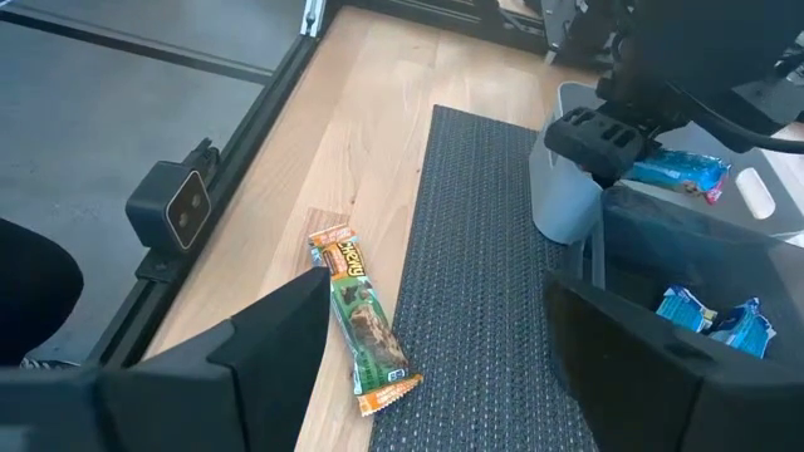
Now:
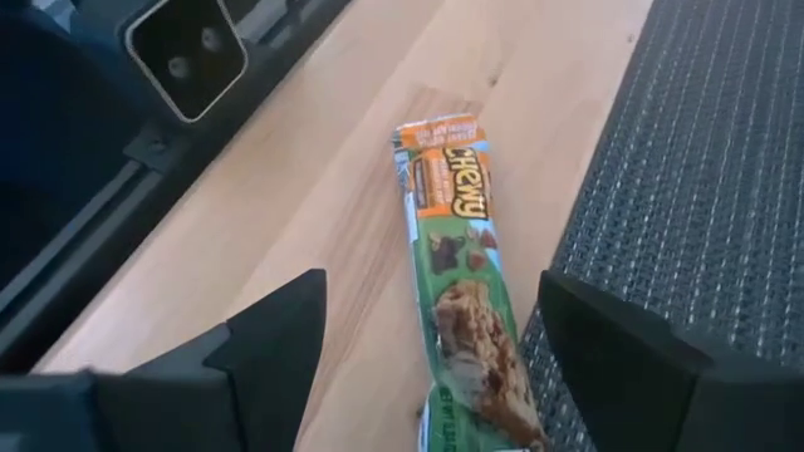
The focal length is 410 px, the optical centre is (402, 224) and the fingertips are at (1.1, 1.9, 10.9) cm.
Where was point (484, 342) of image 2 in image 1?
[375, 329]
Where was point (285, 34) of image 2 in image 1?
[221, 185]
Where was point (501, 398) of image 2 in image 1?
[387, 350]
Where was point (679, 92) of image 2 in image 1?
[444, 197]
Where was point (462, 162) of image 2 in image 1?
[347, 249]
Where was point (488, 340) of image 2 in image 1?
[376, 328]
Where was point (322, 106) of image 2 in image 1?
[257, 227]
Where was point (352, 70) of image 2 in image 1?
[269, 203]
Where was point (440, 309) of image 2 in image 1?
[352, 319]
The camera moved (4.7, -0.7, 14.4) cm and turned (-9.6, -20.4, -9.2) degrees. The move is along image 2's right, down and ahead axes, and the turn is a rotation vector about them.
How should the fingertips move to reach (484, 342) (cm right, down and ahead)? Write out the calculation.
In image 1: (375, 329)
Lens distortion: small
With the camera's turn undone = (375, 329) rotated by (9.6, 20.4, 9.2) degrees = (511, 266)
Shift in y = 266 − 342 = -76 px
Pixels from centre = 266 − 224 = 42 px
Depth = (focal length × move down − pixels from centre × move ahead) / shift = (410 × (-0.7) − 42 × 14.4) / (-76) = (-287 − 604.8) / (-76) = -891.8 / (-76) = 11.7 cm
Right of the camera = (x − centre x) × depth / focal length = (484 − 402) × 11.7 / 410 = 2.3 cm
Down from the camera = (y − centre y) × depth / focal length = (342 − 224) × 11.7 / 410 = 3.4 cm
From the fingertips = (right, down, depth) − fingertips = (2.3, 3.4, 11.7) − (1.1, 1.9, 10.9) = (1.2, 1.5, 0.8) cm
Would closing now pinch that exact spot? maybe
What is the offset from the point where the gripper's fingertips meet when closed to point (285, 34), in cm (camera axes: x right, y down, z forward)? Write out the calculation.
In image 1: (221, 185)
Lens distortion: small
With the camera's turn undone = (221, 185) rotated by (9.6, 20.4, 9.2) degrees = (387, 104)
Shift in x = 387 − 285 = 102 px
Pixels from centre = 387 − 402 = -15 px
Depth = (focal length × move right − pixels from centre × move ahead) / shift = (410 × 4.7 − (-15) × 14.4) / 102 = (1927 − (-216)) / 102 = 2143 / 102 = 21.0 cm
Right of the camera = (x − centre x) × depth / focal length = (285 − 402) × 21.0 / 410 = -6.0 cm
Down from the camera = (y − centre y) × depth / focal length = (34 − 224) × 21.0 / 410 = -9.7 cm
From the fingertips = (right, down, depth) − fingertips = (-6.0, -9.7, 21.0) − (1.1, 1.9, 10.9) = (-7.1, -11.6, 10.1) cm
Would closing now pinch that exact spot? no
